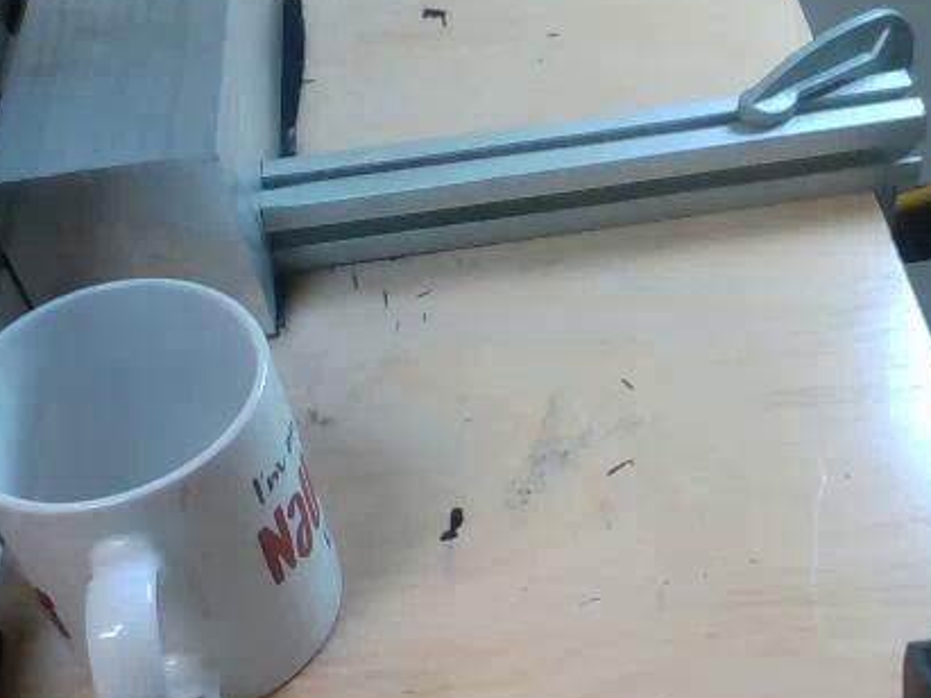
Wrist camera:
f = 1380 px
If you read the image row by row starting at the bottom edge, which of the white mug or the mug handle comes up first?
The mug handle
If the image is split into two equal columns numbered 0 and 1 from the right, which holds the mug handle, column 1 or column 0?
Column 1
